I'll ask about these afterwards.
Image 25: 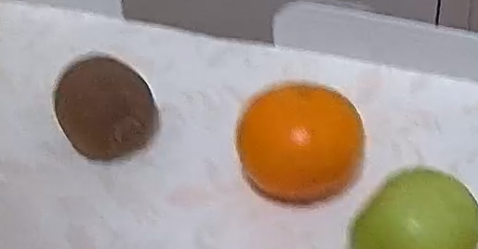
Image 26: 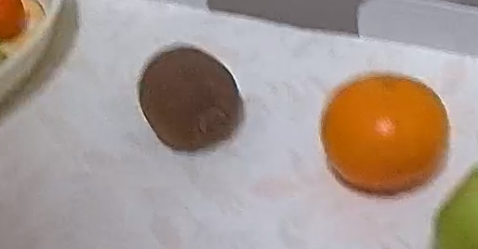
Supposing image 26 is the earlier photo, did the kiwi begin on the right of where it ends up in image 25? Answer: yes
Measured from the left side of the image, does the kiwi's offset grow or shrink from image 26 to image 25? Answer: shrink
